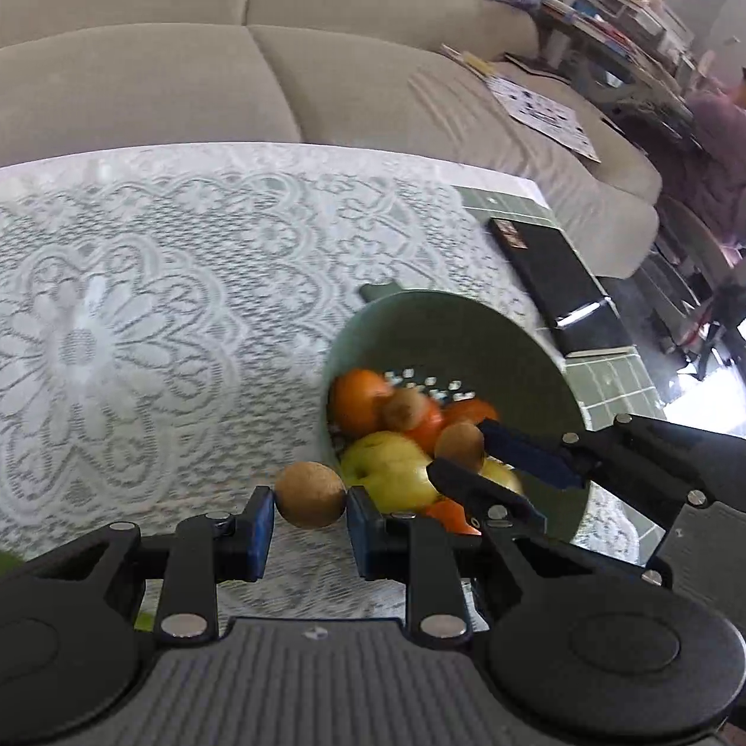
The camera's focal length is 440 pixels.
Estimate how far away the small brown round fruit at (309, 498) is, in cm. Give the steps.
True size ≈ 2.4 cm
Edge pixels: (309, 461), (309, 529)
Size in pixels = 529 - 461 = 68 px
Distance = focal length * true size / size in pixels = 440 * 2.4 / 68 = 15.5 cm
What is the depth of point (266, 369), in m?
0.330
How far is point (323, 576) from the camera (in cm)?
26.6
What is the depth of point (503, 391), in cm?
32.7
